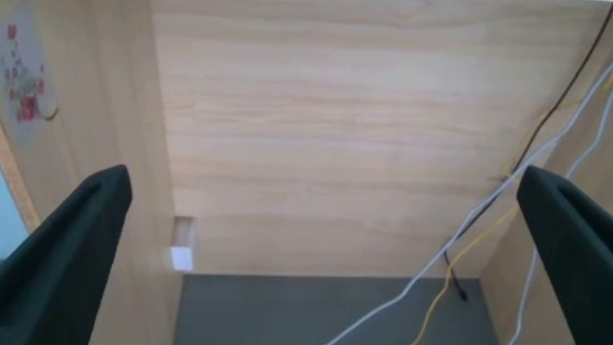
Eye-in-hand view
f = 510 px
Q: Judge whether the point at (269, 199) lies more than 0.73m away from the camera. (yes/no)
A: Yes.
